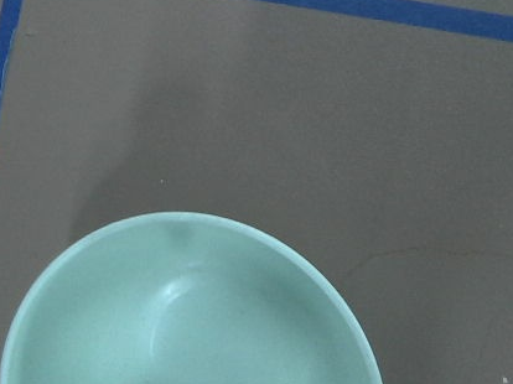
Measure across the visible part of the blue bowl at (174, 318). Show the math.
Real span ≈ 12.4 cm
Edges: (14, 320), (356, 320)
Span in the image = 356 − 14 = 342 px
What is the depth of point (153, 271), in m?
0.236
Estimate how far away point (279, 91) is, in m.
0.245
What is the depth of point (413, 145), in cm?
23.5
